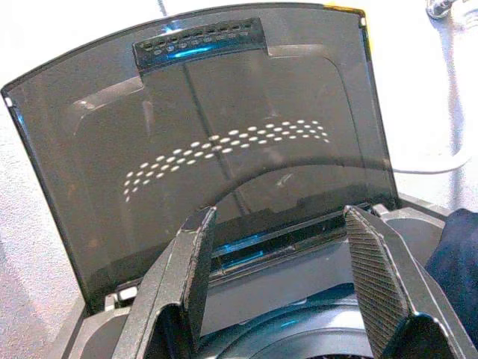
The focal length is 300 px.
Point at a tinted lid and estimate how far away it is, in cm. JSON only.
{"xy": [249, 116], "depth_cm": 37.4}
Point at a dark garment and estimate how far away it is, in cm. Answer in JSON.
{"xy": [452, 265], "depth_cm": 29.8}
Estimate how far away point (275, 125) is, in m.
0.382
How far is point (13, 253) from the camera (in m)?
0.483
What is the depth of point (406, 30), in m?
0.585
